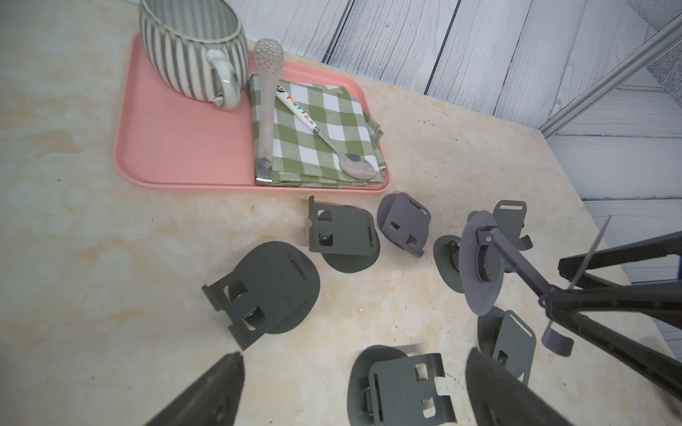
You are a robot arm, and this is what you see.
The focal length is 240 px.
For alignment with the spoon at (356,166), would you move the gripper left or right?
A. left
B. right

B

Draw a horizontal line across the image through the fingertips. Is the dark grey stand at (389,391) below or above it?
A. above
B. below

B

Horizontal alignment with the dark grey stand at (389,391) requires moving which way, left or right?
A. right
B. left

A

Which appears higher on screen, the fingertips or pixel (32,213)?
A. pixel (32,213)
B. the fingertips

A

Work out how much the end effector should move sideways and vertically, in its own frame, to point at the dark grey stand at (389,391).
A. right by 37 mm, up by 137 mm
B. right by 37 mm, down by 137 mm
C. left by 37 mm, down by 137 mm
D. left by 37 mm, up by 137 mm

B

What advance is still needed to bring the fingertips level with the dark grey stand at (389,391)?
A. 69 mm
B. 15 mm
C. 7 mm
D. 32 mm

A

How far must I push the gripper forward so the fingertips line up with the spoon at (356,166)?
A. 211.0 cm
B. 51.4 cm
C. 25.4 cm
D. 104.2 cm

C

